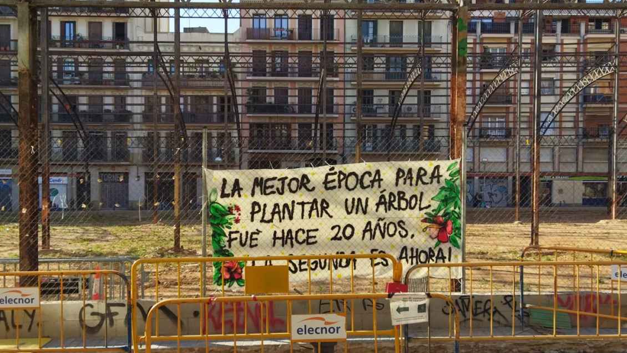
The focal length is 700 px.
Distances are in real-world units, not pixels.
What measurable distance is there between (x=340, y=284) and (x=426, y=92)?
36063mm

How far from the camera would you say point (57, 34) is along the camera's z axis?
45.4m

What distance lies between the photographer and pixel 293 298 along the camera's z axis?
575 centimetres

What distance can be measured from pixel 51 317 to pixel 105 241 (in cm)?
1290

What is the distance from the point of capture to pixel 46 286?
33.2ft

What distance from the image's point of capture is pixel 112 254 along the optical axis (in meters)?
17.1

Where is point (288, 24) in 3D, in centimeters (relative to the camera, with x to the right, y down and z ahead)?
(-154, -959, 4427)

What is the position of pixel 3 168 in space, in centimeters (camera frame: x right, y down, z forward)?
(-1733, -44, 3945)

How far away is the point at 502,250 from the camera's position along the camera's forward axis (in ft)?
59.8

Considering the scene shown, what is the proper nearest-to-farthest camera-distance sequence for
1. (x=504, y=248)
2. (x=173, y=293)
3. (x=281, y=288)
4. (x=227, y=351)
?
(x=281, y=288)
(x=227, y=351)
(x=173, y=293)
(x=504, y=248)

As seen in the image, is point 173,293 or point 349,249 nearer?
point 349,249

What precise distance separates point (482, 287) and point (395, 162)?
4711 millimetres

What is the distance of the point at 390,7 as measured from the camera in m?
11.0

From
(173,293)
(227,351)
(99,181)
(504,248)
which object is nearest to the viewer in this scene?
(227,351)

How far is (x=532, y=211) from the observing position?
17.0 metres

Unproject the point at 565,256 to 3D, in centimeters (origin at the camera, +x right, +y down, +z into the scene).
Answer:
(607, 192, 1661)

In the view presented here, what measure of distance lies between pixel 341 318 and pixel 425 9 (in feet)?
21.3

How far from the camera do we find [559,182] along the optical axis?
44426 mm

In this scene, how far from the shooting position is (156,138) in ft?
64.8

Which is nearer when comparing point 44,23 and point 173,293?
point 173,293

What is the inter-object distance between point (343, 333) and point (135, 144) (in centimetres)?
3676

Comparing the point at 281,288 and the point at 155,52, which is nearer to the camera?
the point at 281,288

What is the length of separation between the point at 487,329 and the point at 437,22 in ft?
135
